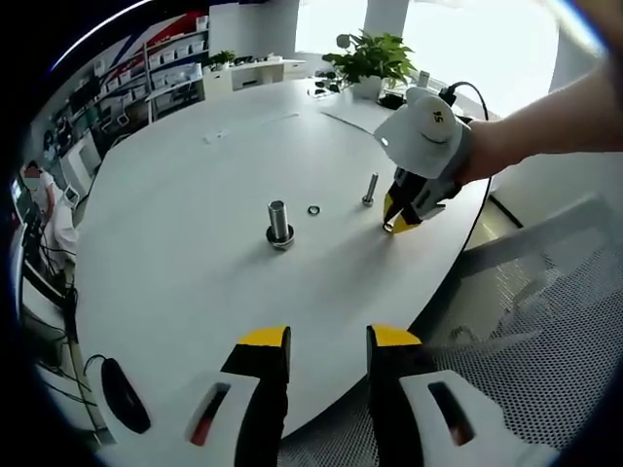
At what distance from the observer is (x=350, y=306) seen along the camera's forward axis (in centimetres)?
22.8

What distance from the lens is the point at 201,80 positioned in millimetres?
1782

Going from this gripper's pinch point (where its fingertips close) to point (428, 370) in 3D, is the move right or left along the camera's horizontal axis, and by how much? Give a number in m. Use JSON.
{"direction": "right", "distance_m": 0.043}

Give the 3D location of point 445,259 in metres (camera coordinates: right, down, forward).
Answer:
(0.185, 0.035, 0.280)

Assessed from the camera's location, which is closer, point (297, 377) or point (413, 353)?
point (413, 353)

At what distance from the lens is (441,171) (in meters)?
0.159

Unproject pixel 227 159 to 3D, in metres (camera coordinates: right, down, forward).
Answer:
(-0.214, -0.169, 0.391)

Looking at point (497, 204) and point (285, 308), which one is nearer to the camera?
point (285, 308)

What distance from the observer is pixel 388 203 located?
0.279 m

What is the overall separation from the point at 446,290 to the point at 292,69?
3.565 metres

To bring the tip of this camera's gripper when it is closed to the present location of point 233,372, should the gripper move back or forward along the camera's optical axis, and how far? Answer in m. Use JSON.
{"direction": "back", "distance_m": 0.062}

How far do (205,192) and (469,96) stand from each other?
270.0 cm

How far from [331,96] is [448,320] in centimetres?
89.8

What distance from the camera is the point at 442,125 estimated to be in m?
0.116

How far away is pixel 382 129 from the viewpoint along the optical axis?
0.545 feet

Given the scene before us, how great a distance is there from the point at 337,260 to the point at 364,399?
0.175 meters

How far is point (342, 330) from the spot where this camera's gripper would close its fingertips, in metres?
0.103

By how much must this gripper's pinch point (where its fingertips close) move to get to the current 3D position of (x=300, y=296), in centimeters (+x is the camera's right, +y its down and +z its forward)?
(-2.7, 1.8, 10.6)

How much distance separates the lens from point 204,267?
239 millimetres

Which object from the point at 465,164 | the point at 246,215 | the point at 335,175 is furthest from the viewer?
the point at 335,175

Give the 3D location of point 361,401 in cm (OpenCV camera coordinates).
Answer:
(3.8, 17.2, 16.2)

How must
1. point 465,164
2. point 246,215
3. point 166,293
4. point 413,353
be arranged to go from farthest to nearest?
point 246,215 → point 166,293 → point 465,164 → point 413,353

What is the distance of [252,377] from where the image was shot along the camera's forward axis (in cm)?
6.0

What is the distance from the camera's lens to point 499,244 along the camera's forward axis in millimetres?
252

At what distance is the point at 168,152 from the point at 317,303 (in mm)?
568

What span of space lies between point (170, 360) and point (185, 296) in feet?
0.288

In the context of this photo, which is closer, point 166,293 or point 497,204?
point 166,293
